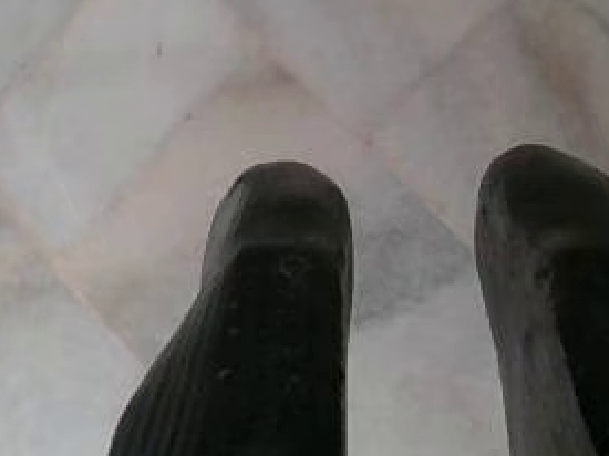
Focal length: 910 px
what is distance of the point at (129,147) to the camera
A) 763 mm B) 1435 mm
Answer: A
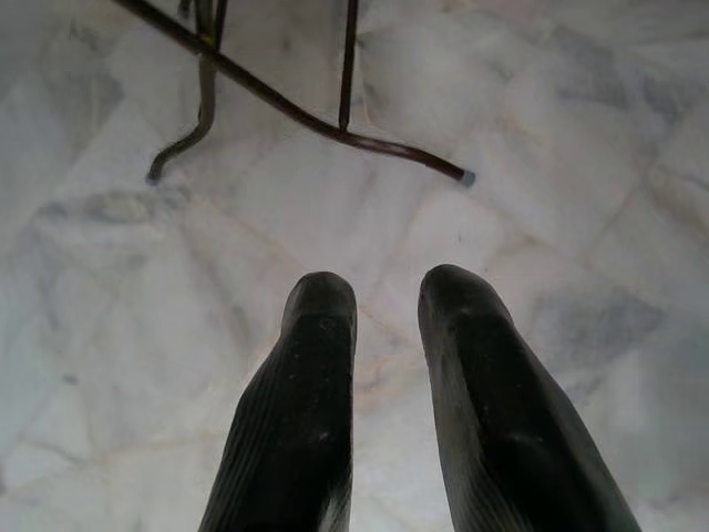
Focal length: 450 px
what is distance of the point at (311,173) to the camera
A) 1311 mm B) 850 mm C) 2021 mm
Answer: B
